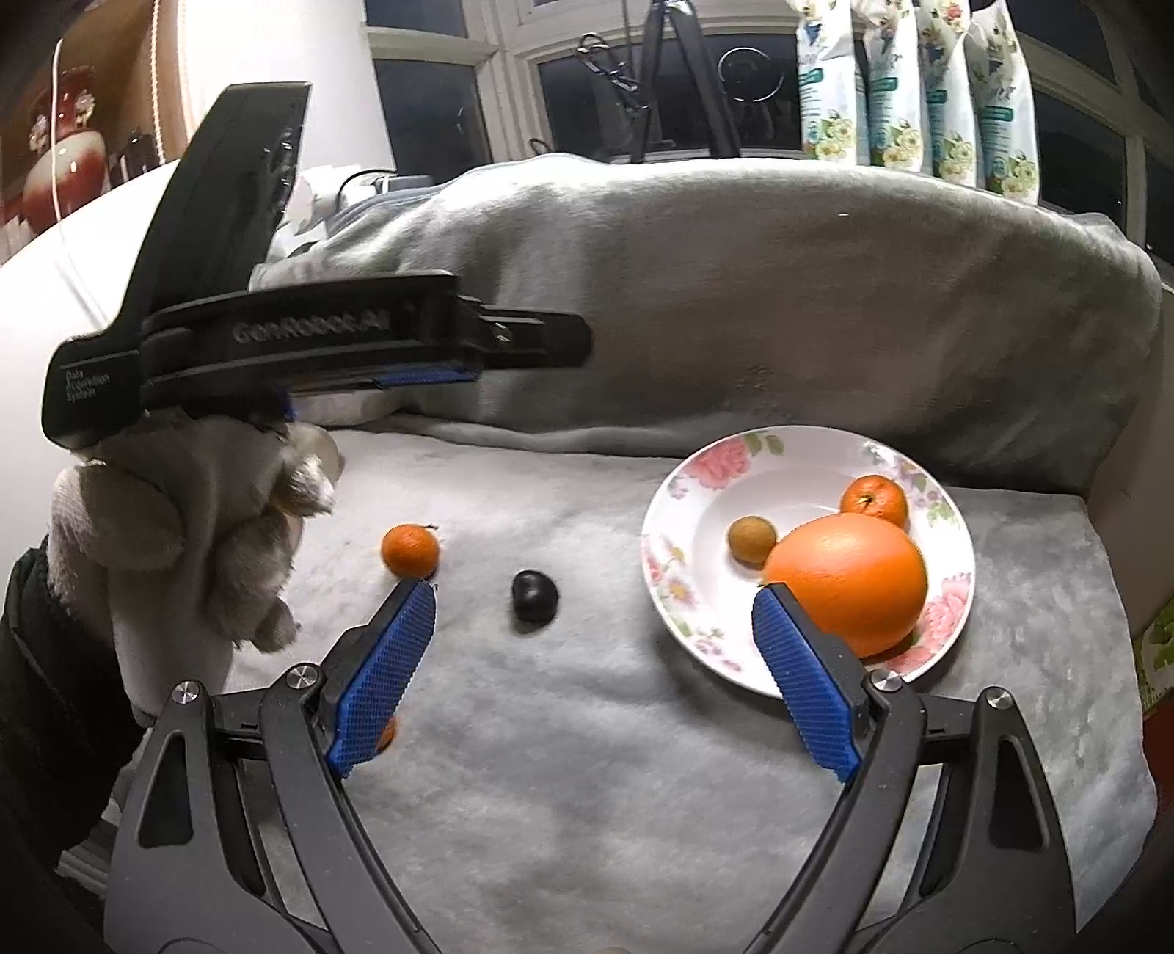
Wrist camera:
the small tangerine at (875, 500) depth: 20.1 centimeters.
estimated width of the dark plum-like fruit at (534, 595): 2.4 centimeters.
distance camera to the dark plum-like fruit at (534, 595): 22.2 centimeters.
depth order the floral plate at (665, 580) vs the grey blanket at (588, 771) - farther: The floral plate.
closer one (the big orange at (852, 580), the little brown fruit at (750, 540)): The big orange.
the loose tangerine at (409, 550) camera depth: 24.7 centimeters.
